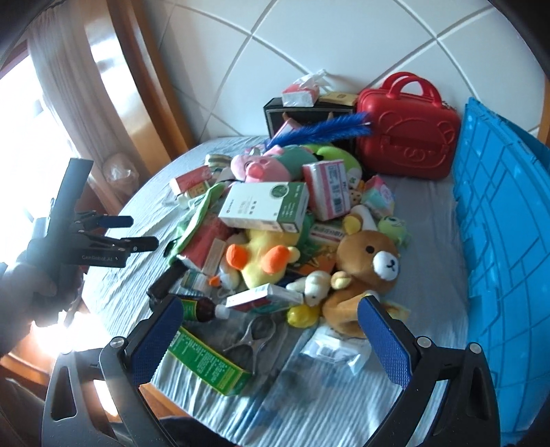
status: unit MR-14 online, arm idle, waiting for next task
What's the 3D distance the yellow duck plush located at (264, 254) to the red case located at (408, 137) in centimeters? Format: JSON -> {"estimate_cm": 46.5}
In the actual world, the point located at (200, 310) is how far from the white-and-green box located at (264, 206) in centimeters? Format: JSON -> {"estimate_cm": 22.0}
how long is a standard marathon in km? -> A standard marathon is about 42.2 km long.
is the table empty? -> No, it's covered with a pile of toys, boxes and other items.
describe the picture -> A gripper's wide-angle view of a table piled with plush toys, boxes and household items, with a red case at the back and another dark device at the left.
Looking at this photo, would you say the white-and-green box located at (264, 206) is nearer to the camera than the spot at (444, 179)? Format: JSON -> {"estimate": true}
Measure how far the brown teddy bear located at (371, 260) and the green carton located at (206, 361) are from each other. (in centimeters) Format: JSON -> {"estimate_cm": 30.1}
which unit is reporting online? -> The unit reporting online is MR-14.
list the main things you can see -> Plush toys, boxes, scissors, a red case, a blue feathery object, a blue textured panel, black gripper fingers.
